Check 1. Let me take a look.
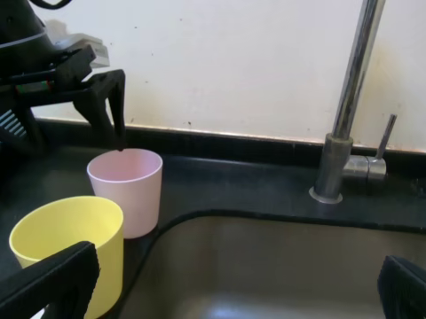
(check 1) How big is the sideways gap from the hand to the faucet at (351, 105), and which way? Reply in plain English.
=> Looks like 11.6 cm right.
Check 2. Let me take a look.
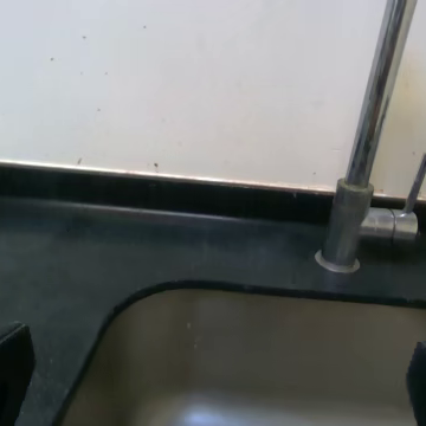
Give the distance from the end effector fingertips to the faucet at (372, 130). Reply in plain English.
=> Close to 29.8 cm.
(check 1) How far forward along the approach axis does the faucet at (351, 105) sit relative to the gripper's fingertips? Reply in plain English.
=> Roughly 26.7 cm ahead of the tips.
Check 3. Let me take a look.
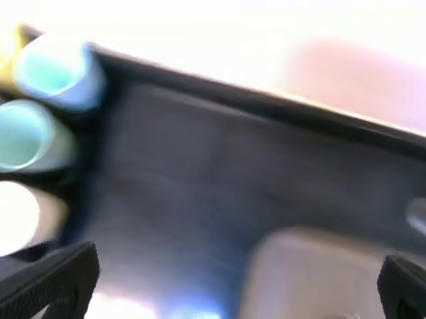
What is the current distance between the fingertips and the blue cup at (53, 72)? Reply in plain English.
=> Roughly 31.4 cm.
